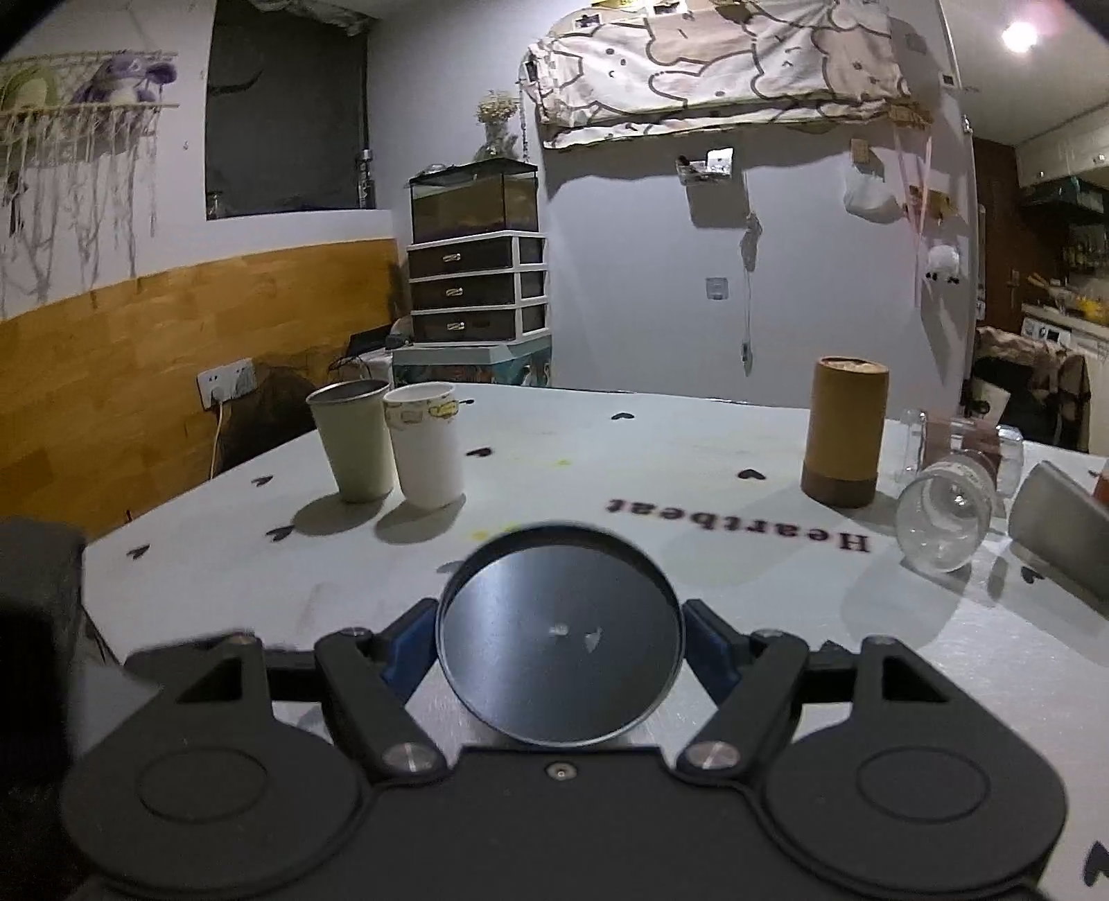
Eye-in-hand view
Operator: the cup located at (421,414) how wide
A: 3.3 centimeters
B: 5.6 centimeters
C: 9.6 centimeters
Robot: B
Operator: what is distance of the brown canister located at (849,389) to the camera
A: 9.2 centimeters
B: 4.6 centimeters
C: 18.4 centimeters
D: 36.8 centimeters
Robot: D
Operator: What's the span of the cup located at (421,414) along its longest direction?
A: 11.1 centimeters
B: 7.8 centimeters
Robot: A
